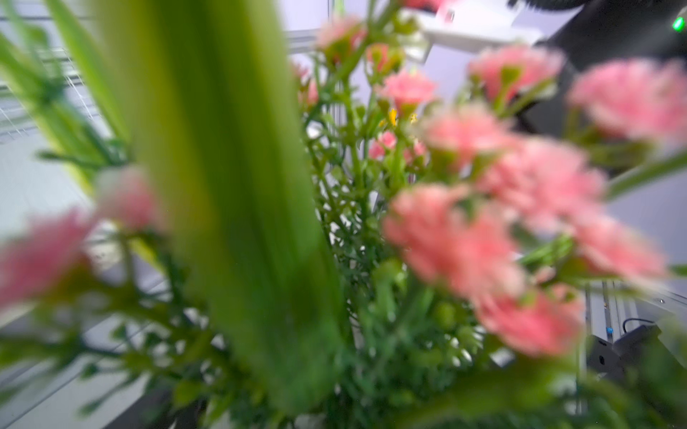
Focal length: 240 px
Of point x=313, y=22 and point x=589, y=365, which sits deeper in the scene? point x=313, y=22
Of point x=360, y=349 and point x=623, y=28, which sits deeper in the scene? point x=623, y=28
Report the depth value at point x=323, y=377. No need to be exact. roughly 71mm
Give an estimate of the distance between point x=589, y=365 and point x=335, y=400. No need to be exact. roughly 586mm
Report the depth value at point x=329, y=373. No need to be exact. roughly 73mm
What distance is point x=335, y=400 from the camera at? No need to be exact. roughly 64mm
